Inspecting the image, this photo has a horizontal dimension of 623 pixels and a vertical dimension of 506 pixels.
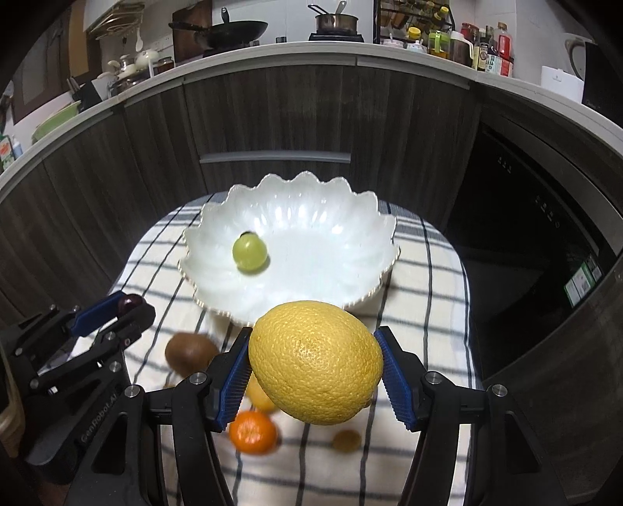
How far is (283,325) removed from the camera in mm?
92

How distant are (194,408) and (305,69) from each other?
79.6cm

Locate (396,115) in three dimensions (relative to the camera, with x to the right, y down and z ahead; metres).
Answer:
(0.254, -0.476, 0.605)

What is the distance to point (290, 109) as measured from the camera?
2.118ft

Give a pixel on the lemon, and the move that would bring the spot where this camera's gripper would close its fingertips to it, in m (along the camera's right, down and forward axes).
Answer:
[315, 362], offset (-0.001, -0.004, -0.049)

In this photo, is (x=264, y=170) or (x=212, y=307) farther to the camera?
(x=264, y=170)

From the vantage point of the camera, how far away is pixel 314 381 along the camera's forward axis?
77 millimetres

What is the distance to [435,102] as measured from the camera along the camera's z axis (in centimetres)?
53.7

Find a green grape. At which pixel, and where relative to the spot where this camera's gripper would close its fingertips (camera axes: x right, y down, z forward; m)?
[250, 254], offset (-0.086, -0.055, 0.180)

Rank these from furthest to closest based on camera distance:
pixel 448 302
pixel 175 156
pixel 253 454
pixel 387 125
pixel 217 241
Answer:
pixel 175 156 > pixel 387 125 > pixel 217 241 > pixel 448 302 > pixel 253 454

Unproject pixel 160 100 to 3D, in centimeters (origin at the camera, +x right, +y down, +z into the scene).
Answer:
(-59.2, -64.2, 60.3)

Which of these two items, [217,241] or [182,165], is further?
[182,165]

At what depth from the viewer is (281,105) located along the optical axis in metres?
0.64

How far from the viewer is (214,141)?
750mm

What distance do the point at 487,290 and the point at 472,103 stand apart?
62.3 centimetres

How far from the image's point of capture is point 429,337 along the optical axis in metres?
0.27

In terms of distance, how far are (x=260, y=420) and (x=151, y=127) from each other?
3.545ft

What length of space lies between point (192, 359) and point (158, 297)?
0.521 ft

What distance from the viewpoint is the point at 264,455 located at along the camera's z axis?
176mm
